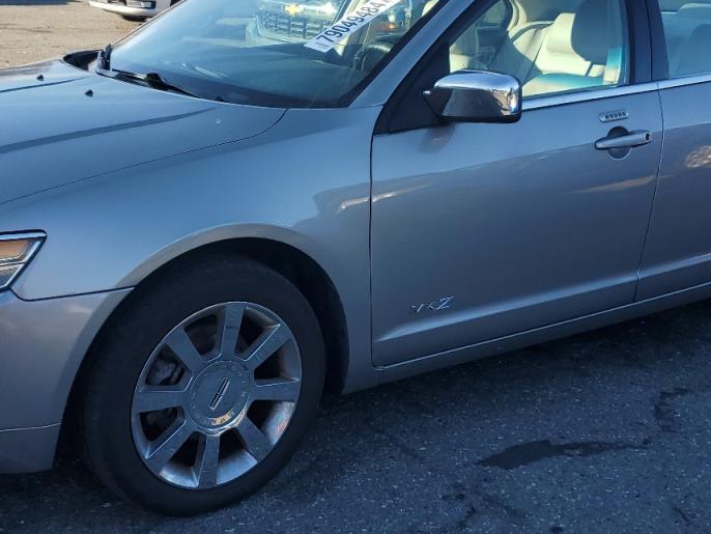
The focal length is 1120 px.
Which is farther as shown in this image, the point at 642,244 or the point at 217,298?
the point at 642,244

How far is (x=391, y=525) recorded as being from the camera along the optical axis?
10.7 feet

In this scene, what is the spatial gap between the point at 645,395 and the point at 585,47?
133 centimetres

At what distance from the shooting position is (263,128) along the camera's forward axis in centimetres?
330

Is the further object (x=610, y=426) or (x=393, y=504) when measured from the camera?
(x=610, y=426)

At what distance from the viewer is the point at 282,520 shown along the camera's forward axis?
3274 millimetres

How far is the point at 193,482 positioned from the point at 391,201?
3.35 feet

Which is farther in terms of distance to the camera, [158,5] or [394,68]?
[158,5]

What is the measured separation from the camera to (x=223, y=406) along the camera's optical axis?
10.6ft

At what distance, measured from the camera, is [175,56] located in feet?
13.2

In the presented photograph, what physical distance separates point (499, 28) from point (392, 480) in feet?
5.10

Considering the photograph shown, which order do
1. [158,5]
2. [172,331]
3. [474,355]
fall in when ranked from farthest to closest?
[158,5] → [474,355] → [172,331]

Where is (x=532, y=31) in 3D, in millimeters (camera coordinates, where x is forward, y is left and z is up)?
(3968, -621, 829)

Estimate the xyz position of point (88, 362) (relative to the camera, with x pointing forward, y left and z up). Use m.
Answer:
(2.95, 0.71, -0.25)

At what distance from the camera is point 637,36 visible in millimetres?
4181

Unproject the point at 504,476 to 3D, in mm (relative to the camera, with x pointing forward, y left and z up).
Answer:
(3601, -470, -664)

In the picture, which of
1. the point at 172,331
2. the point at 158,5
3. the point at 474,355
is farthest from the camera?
the point at 158,5

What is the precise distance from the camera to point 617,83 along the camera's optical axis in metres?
4.09

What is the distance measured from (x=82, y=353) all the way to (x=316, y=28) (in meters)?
1.57

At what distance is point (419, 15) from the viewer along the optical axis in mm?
3701

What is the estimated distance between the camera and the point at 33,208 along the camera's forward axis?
2816 millimetres

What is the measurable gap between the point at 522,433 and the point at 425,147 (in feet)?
3.57

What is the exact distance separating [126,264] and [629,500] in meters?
1.72
